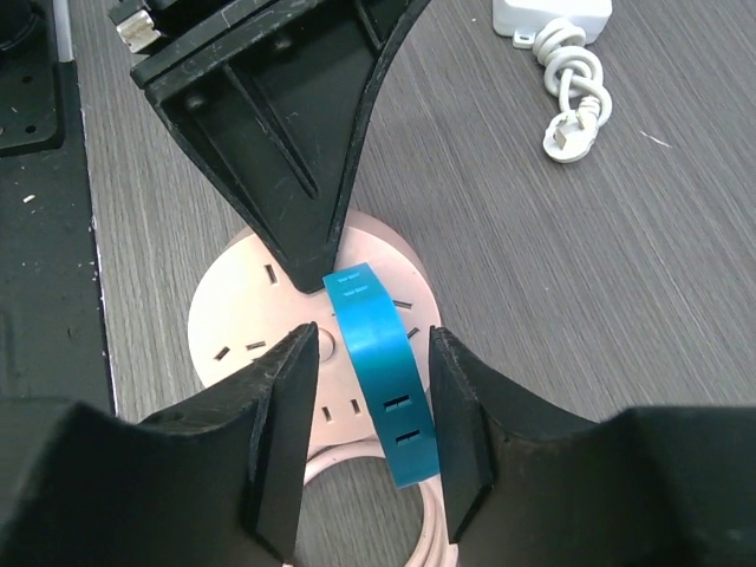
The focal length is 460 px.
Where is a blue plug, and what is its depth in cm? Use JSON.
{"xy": [378, 354], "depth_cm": 12.5}
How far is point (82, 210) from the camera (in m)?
0.28
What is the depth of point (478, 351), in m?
0.26
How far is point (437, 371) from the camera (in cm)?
12.5
